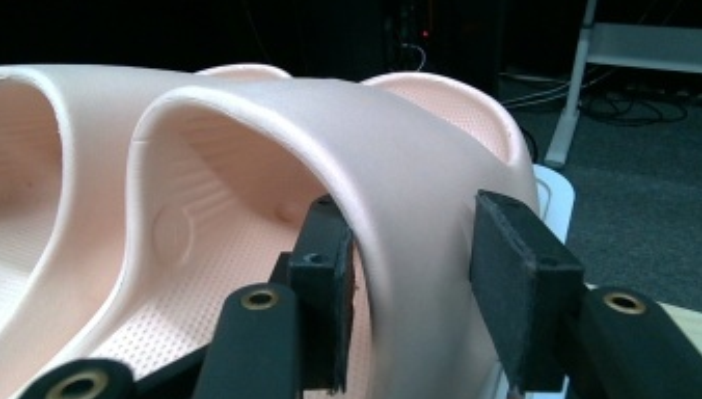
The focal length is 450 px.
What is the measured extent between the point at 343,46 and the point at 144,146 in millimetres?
1582

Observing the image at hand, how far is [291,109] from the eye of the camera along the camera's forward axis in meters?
0.083

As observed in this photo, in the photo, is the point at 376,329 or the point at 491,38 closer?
the point at 376,329

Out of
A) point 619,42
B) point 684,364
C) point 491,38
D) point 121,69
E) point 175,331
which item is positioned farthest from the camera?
point 619,42

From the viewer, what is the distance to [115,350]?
0.117 m

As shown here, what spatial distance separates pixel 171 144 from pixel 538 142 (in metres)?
1.776

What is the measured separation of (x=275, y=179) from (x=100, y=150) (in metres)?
0.056

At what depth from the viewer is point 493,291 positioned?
0.083 metres

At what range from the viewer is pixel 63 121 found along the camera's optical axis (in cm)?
12.9

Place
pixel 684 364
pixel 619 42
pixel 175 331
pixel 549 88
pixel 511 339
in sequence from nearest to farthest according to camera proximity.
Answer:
pixel 684 364 → pixel 511 339 → pixel 175 331 → pixel 619 42 → pixel 549 88

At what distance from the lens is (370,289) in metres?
0.074

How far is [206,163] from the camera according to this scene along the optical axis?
0.455 feet

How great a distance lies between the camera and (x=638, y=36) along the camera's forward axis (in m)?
1.534

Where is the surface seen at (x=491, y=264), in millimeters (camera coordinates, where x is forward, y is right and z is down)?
(84, 26, 12)

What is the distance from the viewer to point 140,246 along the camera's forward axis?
0.403ft

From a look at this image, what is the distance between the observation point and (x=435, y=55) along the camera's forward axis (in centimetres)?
179.8

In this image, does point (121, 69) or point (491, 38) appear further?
point (491, 38)

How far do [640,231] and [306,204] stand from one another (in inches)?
56.59

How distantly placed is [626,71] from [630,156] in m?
0.513

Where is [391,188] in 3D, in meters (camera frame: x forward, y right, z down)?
(0.081, 0.007, -0.002)

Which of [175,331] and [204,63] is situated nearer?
[175,331]

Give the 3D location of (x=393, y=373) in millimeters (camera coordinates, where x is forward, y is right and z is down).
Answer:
(73, 7, 28)

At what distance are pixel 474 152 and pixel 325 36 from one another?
1580 millimetres
